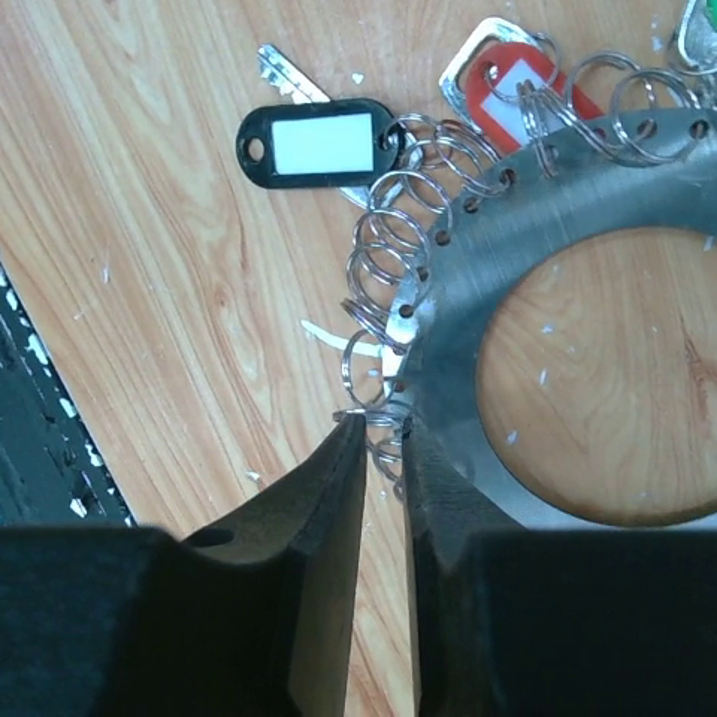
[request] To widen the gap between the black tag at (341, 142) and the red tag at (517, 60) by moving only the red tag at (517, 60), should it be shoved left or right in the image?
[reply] right
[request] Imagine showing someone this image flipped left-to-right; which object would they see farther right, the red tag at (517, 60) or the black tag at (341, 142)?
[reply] the black tag
